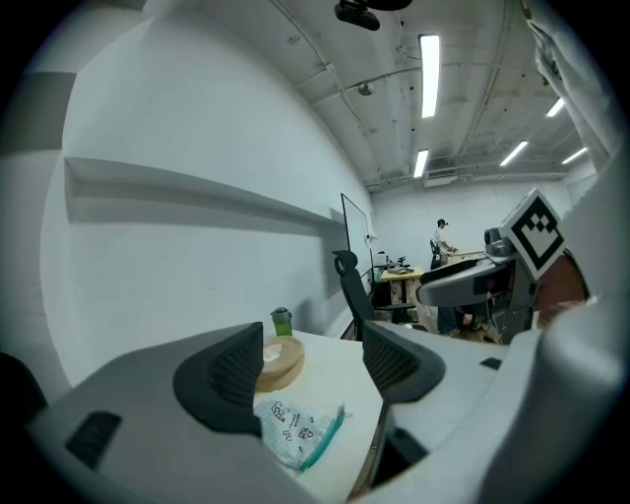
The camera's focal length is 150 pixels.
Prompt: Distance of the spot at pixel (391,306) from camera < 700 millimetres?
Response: no

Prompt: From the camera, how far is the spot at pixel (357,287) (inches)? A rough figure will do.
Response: Approximately 39 inches.

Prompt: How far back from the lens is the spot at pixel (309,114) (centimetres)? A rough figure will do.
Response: 135 centimetres, roughly.

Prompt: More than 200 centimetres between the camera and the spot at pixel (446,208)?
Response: yes

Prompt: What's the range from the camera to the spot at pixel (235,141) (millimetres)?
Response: Estimated at 562 millimetres.

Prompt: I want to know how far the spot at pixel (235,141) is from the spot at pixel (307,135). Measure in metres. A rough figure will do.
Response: Roughly 0.95 metres in a straight line.

